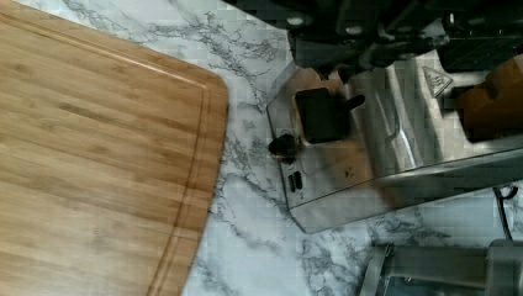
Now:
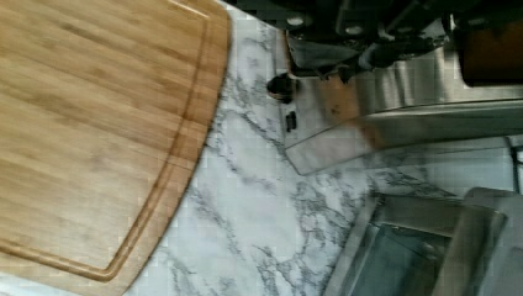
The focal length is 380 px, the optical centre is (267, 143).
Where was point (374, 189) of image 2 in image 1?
[375, 238]
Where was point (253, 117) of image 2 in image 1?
[253, 179]
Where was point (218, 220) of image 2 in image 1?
[226, 290]
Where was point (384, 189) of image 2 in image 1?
[384, 238]
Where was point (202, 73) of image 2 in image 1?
[203, 140]
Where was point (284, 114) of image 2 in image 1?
[286, 173]
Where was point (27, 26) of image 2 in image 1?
[22, 108]
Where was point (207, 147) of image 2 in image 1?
[211, 214]
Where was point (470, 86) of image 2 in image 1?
[473, 143]
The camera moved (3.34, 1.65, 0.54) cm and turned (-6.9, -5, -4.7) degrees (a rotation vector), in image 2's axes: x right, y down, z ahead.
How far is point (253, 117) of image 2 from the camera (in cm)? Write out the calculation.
In image 1: (253, 179)
Lens distortion: small
With the camera's turn undone = (253, 179) rotated by (6.9, 5, 4.7) degrees = (285, 133)
Disparity in x = 285 - 253 = 32 px
Pixels from centre = 285 - 267 = 18 px
Depth = (focal length × move right - pixels from centre × move ahead) / disparity = (380 × 3.34 - 18 × 0.54) / 32 = (1269.2 - 9.72) / 32 = 1259.48 / 32 = 39.4 cm
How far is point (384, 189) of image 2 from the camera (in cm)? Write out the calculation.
In image 1: (384, 238)
Lens distortion: small
With the camera's turn undone = (384, 238) rotated by (6.9, 5, 4.7) degrees = (412, 203)
Disparity in x = 412 - 384 = 28 px
Pixels from centre = 412 - 267 = 145 px
Depth = (focal length × move right - pixels from centre × move ahead) / disparity = (380 × 3.34 - 145 × 0.54) / 28 = (1269.2 - 78.3) / 28 = 1190.9 / 28 = 42.5 cm
